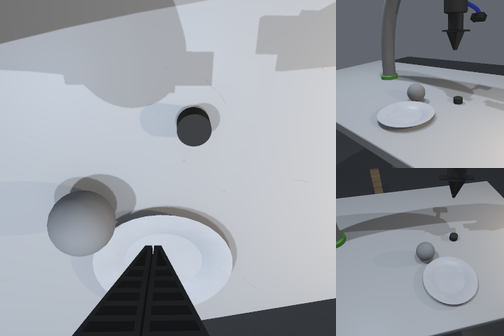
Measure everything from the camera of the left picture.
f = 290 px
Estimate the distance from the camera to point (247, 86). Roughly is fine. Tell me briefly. 26 cm from the camera.
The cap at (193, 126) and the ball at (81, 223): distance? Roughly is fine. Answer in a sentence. The distance is about 14 cm.
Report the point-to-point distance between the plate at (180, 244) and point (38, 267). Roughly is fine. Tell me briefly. About 19 cm.
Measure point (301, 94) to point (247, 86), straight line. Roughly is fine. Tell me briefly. About 5 cm, straight-line.
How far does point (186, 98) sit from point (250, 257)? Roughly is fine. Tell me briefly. Around 23 cm.
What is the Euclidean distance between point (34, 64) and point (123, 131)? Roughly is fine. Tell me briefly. Estimated: 10 cm.
